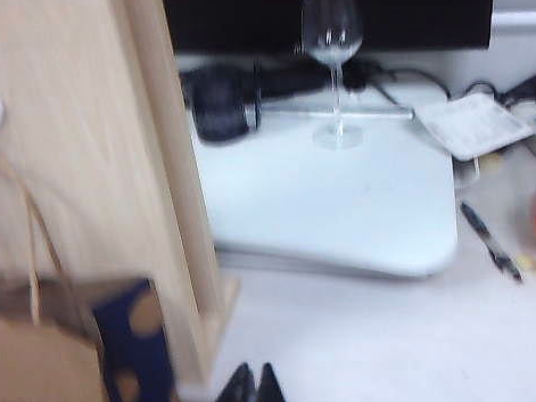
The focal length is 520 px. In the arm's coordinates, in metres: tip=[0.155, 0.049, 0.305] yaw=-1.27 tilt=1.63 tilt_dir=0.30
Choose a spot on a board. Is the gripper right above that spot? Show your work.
Board: at (49, 32)
Spot straight below the gripper: below the image
Offset right in the image ≈ -0.147 m
Offset up in the image ≈ 0.240 m
Image right, in the arm's axes = (cos(yaw), sin(yaw)) = (cos(-1.27), sin(-1.27)) = (0.296, -0.955)
Image up, in the arm's axes = (-sin(yaw), cos(yaw)) = (0.955, 0.296)
Move = offset right × image right + offset up × image up = -0.147 × (0.296, -0.955) + 0.240 × (0.955, 0.296) = (0.186, 0.211) m
Target = tip + move = (0.155, 0.049) + (0.186, 0.211) = (0.341, 0.260) m
Length of the move = √(0.186² + 0.211²) = 0.281 m
Lined up (within 0.02 m)? 0.281 ≥ 0.02, so no
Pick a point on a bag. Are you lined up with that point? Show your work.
Bag: at (2, 385)
Spot straight below the gripper: below the image
Offset right in the image ≈ -0.227 m
Offset up in the image ≈ 0.177 m
Image right, in the arm's axes = (cos(yaw), sin(yaw)) = (cos(-1.27), sin(-1.27)) = (0.296, -0.955)
Image up, in the arm's axes = (-sin(yaw), cos(yaw)) = (0.955, 0.296)
Move = offset right × image right + offset up × image up = -0.227 × (0.296, -0.955) + 0.177 × (0.955, 0.296) = (0.102, 0.269) m
Target = tip + move = (0.155, 0.049) + (0.102, 0.269) = (0.257, 0.318) m
Length of the move = √(0.102² + 0.269²) = 0.288 m
Lined up (within 0.02 m)? 0.288 ≥ 0.02, so no
